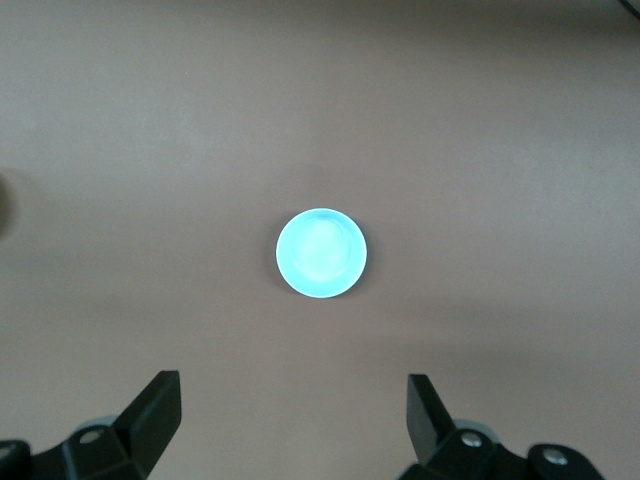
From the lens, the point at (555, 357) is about 22.1in away.
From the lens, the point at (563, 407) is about 22.4in away.
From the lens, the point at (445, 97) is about 20.9in away.
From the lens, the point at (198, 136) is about 21.5in away.
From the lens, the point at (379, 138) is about 21.2in away.
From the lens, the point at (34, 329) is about 22.7in away.
